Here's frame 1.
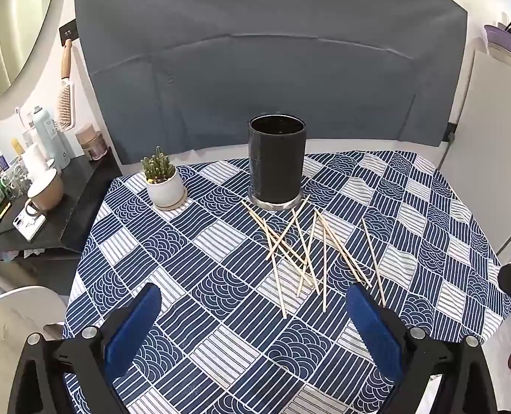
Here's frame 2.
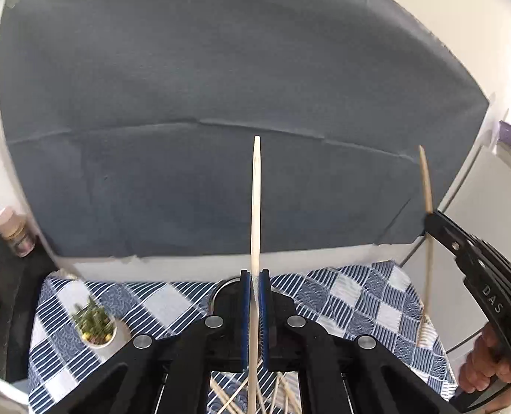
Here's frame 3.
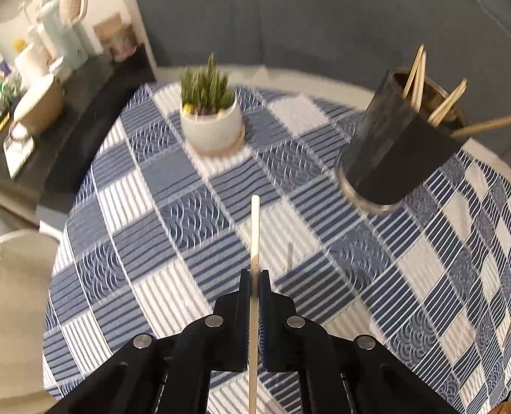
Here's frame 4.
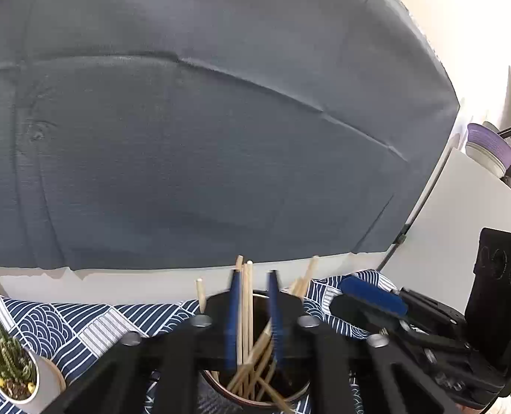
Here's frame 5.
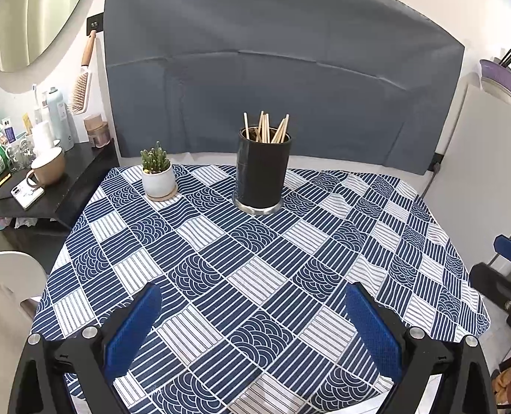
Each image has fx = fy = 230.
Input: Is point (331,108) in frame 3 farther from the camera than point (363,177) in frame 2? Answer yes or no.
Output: no
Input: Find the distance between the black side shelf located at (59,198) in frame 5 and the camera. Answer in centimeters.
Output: 38.4 centimeters
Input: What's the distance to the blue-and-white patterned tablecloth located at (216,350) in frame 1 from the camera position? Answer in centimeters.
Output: 26.9 centimeters
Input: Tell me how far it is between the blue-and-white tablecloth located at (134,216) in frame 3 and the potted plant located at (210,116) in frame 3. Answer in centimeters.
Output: 15.9 centimeters
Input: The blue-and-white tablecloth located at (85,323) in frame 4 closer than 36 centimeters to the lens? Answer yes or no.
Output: yes
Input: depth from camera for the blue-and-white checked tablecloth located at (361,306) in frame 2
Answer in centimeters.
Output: 48.5 centimeters
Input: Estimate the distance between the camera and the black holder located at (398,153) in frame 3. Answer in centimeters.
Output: 18.9 centimeters
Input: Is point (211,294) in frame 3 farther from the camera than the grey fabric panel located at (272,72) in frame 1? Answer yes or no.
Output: no
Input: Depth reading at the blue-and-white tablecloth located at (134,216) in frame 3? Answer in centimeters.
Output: 26.9 centimeters
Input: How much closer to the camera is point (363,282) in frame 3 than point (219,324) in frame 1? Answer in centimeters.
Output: 5.4 centimeters
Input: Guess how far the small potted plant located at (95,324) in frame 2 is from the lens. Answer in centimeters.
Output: 23.9 centimeters
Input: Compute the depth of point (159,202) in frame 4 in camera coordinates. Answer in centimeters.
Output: 28.4 centimeters
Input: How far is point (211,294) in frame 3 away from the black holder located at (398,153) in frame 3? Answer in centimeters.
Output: 24.6 centimeters
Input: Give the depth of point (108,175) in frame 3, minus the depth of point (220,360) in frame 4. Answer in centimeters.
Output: 23.3 centimeters
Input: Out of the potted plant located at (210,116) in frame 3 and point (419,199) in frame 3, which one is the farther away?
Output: point (419,199) in frame 3
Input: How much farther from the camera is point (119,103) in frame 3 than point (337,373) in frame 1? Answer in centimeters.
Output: 10.9 centimeters
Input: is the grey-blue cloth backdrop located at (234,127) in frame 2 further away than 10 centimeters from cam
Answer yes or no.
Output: yes
